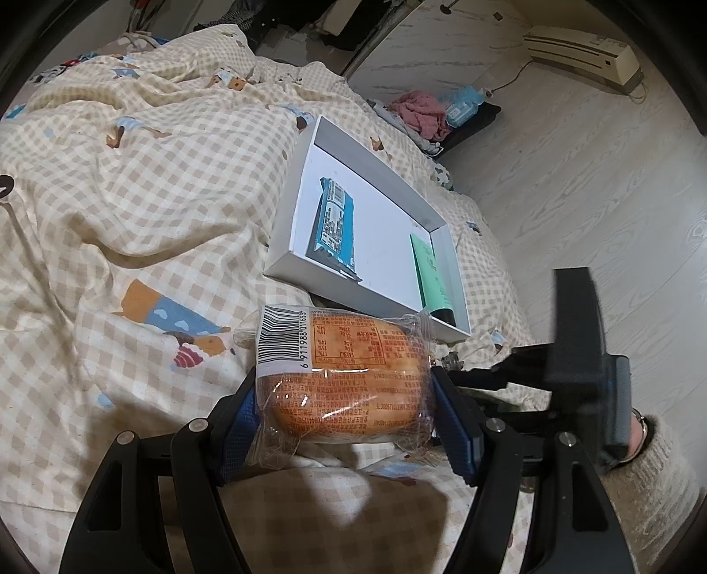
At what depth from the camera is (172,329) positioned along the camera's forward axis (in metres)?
0.122

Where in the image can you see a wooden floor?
(574,176)

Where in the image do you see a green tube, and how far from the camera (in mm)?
(431, 274), 339 mm

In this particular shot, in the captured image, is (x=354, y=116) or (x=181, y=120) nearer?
(x=181, y=120)

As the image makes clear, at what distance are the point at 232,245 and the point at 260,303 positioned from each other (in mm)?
41

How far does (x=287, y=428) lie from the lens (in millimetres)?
93

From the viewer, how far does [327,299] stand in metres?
0.228

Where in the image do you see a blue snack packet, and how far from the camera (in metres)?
(334, 225), 0.211 metres

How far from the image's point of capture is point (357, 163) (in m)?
0.311

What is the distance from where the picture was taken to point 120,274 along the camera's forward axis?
0.384 ft

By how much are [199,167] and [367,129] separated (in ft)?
0.984

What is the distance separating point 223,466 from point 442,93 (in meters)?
2.149

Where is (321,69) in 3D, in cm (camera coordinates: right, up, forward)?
(-7.2, 67.9, 57.3)

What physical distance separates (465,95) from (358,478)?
1.608 metres

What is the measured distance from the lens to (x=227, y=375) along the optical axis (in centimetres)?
11.3

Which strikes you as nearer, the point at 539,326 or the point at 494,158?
the point at 539,326

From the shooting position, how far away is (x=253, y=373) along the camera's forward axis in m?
0.104

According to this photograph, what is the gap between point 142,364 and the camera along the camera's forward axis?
0.097 metres

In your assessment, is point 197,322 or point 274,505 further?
point 197,322

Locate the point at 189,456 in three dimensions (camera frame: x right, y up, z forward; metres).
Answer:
(-0.044, -0.043, 0.057)

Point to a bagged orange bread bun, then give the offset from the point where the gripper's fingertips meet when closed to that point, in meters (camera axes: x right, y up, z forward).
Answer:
(348,397), offset (0.001, -0.001, -0.035)

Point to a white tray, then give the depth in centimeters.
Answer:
(287, 247), 17.1 centimeters
